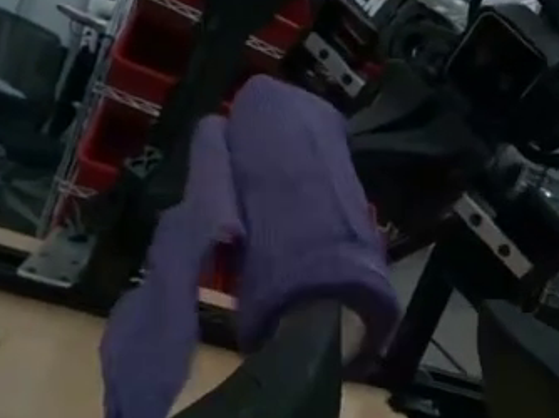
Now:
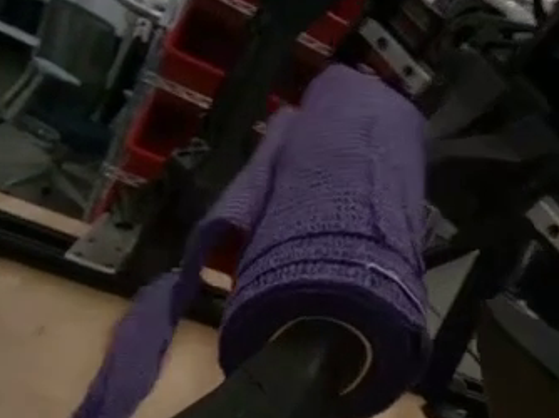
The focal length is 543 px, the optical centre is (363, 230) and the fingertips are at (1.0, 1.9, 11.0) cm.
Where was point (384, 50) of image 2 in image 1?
[325, 61]
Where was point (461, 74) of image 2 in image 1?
[391, 81]
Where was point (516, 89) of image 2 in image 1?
[441, 93]
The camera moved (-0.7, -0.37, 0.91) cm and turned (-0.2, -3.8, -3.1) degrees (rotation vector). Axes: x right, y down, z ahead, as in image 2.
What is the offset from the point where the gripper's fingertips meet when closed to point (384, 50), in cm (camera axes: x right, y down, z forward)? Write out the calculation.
Same point in image 1: (325, 61)
Lens distortion: small
Corrected for the turn = (325, 61) rotated by (0.2, 3.8, 3.1) degrees = (370, 58)
Parallax in x = 370 - 384 = -14 px
Pixels from centre = 370 - 363 = 7 px
Depth = (focal length × move right - pixels from centre × move ahead) / parallax = (543 × (-0.7) - 7 × 0.91) / (-14) = (-380.1 - 6.37) / (-14) = -386.47 / (-14) = 27.6 cm
Right of the camera = (x - centre x) × depth / focal length = (384 - 363) × 27.6 / 543 = 1.1 cm
Down from the camera = (y - centre y) × depth / focal length = (50 - 230) × 27.6 / 543 = -9.1 cm
Offset = (right, down, depth) - fingertips = (1.1, -9.1, 27.6) - (1.0, 1.9, 11.0) = (0.1, -11.0, 16.6) cm
Would the fingertips close on that exact spot? no
